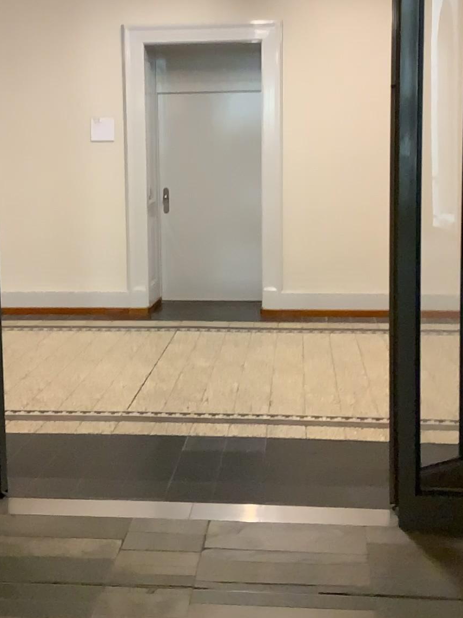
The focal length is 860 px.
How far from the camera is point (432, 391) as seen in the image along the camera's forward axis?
401cm

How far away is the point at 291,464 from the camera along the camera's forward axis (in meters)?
4.06

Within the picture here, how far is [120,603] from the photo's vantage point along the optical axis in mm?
2874

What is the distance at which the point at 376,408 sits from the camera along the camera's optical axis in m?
4.85

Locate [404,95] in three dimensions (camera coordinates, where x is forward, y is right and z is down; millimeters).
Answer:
(3094, 630, -775)

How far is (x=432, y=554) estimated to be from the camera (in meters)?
3.17

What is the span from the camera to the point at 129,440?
4388 millimetres

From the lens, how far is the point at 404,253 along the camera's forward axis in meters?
3.27

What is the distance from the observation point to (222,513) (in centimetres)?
352

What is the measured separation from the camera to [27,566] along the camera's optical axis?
3.12 m
